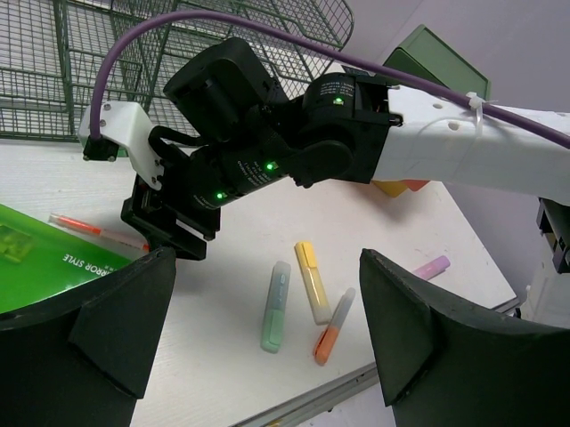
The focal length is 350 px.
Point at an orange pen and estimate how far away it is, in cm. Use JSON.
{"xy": [327, 340], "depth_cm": 43.6}
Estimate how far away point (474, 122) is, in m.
0.247
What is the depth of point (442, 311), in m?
0.079
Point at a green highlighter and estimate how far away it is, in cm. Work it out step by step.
Location: (273, 319)
Endpoints: (270, 351), (280, 262)
Apparent span = sqrt((280 - 270)^2 + (351 - 262)^2) = 90 px
Actual span ≈ 11.8 cm
Depth = focal length * actual span / apparent span = 350 * 11.8 / 90 = 45.9 cm
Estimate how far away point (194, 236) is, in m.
0.358
